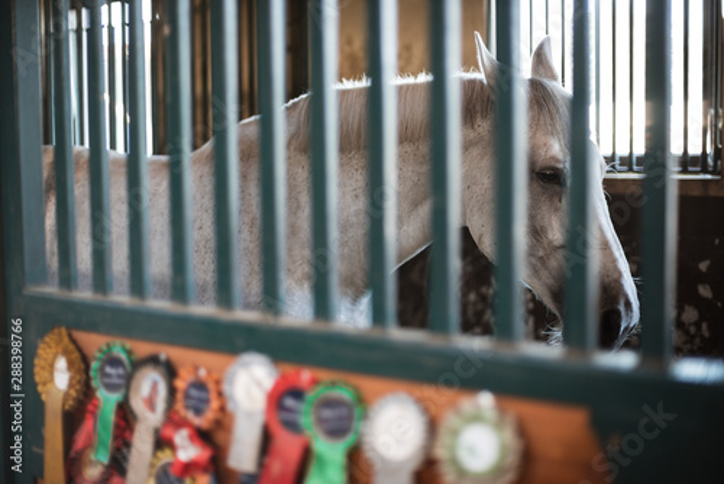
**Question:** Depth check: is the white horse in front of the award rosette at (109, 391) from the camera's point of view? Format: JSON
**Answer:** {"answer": false}

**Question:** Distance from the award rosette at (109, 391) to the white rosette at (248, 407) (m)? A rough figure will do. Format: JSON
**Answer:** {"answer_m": 0.4}

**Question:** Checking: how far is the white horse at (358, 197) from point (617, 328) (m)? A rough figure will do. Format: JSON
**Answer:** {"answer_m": 0.7}

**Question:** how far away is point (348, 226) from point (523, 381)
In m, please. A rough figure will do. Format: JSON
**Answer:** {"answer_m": 1.1}

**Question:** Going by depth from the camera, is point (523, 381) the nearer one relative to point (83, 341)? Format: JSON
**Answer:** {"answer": true}

